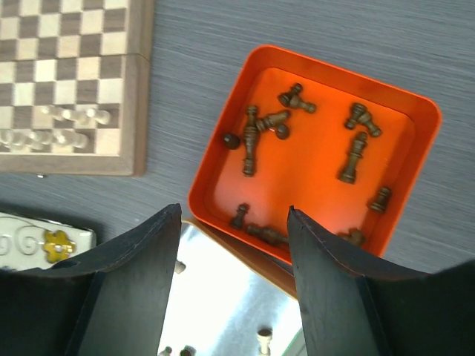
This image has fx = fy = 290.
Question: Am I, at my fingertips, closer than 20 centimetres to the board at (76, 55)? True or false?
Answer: False

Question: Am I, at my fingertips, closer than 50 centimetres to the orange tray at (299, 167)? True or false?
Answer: True

